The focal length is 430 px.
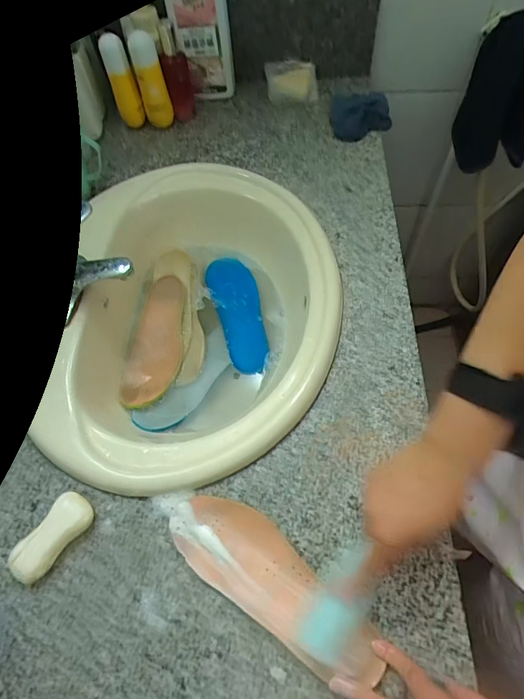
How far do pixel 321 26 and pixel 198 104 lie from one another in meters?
0.245

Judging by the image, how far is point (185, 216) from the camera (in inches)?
28.10

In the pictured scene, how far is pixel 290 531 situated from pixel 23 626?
0.911ft

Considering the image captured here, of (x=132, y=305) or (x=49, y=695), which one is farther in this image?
(x=132, y=305)

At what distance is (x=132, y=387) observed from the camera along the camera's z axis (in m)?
0.622

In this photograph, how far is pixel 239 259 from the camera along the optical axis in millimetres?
728

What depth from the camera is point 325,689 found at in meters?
0.381

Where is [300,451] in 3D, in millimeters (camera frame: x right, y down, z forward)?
(44, 117, 490)

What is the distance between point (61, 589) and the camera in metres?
0.436

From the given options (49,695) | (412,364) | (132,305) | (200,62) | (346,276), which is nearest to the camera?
(49,695)

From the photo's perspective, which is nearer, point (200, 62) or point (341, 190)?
point (341, 190)

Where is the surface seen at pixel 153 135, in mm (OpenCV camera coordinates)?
(-195, -384, 771)

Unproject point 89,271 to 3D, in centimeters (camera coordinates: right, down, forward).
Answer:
(-22.8, -10.4, 56.8)

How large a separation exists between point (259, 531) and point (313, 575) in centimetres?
6.7

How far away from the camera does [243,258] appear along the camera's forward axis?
72.3 centimetres

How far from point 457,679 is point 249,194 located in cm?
64.2

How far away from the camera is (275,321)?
2.189 feet

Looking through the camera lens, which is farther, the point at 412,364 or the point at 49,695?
the point at 412,364

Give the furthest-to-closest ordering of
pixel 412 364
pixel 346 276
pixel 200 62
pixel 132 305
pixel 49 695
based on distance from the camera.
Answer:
pixel 200 62 > pixel 132 305 > pixel 346 276 > pixel 412 364 > pixel 49 695

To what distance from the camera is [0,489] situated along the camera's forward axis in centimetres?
48.8

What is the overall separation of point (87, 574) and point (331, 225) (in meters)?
0.542

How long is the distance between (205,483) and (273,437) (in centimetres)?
9.2

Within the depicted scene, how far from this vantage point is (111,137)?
0.775 metres
